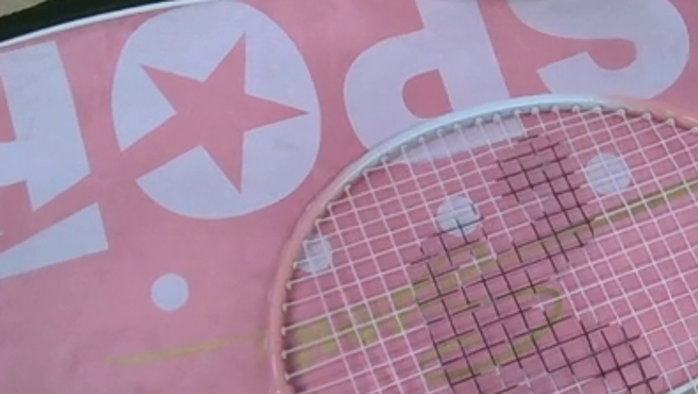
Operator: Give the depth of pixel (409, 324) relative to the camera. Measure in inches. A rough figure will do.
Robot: 13 in.
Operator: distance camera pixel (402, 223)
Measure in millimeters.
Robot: 333 mm.
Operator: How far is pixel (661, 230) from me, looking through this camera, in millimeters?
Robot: 325 mm.
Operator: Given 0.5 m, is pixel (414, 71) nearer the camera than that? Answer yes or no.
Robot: Yes.
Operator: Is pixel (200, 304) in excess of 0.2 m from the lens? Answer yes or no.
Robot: Yes.
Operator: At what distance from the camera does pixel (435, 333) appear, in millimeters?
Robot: 316 mm.
